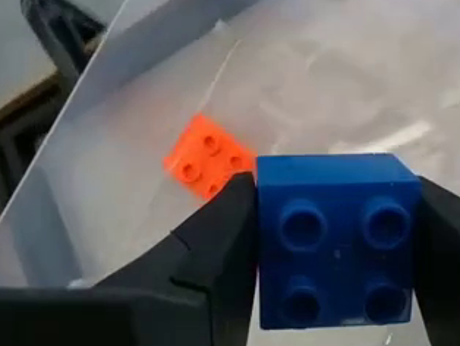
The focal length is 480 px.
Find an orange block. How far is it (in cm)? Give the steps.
Pixel: (208, 157)
Endpoints: (187, 188), (230, 134)
Size in pixels = √((230 − 187)² + (188 − 134)²) = 69 px
Real size ≈ 3.2 cm
Depth = focal length × real size ÷ size in pixels = 480 × 3.2 ÷ 69 = 22.3 cm
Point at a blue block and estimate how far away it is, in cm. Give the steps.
Pixel: (336, 236)
Endpoints: (338, 156), (342, 326)
Size in pixels = √((342 − 338)² + (326 − 156)²) = 170 px
Real size ≈ 3.4 cm
Depth = focal length × real size ÷ size in pixels = 480 × 3.4 ÷ 170 = 9.6 cm
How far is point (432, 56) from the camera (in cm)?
22.5
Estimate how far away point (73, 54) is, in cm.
23.7
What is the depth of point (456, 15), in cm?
22.6
